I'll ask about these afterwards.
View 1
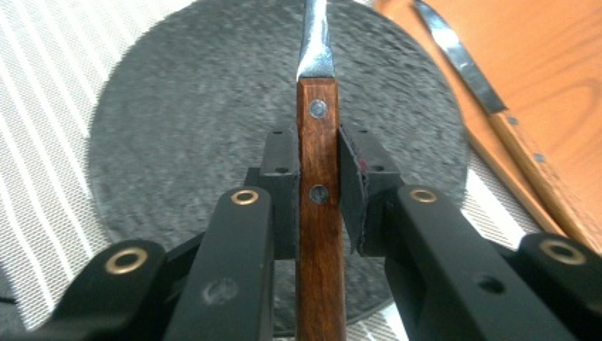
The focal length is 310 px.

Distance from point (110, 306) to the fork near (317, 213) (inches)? 2.5 inches.
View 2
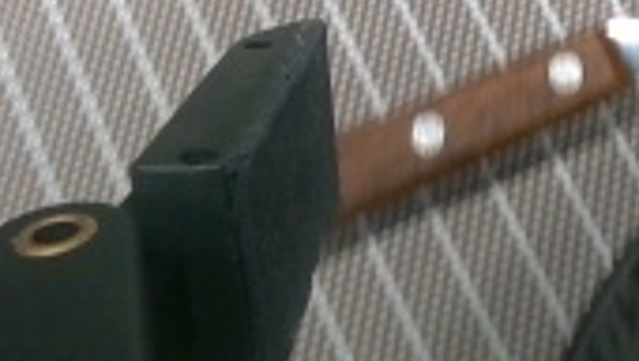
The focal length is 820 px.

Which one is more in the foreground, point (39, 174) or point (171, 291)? Point (171, 291).
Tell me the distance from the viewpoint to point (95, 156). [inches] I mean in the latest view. 8.7 inches.
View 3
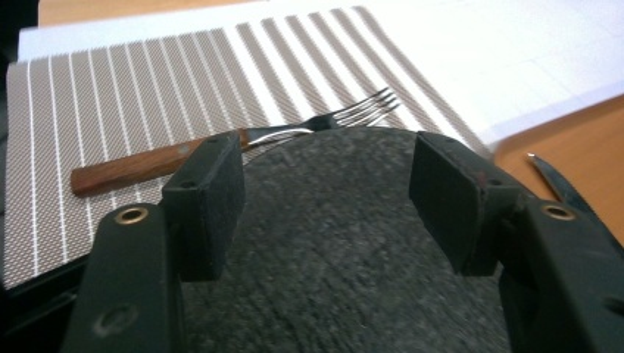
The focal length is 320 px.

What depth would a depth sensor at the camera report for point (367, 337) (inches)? 6.3 inches.
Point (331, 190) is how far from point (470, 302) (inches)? 4.0 inches.
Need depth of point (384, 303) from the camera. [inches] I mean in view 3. 6.8 inches.
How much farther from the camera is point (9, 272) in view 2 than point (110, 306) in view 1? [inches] 1.0 inches.
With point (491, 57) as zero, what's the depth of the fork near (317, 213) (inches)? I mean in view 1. -5.0 inches.
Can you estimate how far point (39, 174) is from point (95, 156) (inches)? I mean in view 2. 0.5 inches.
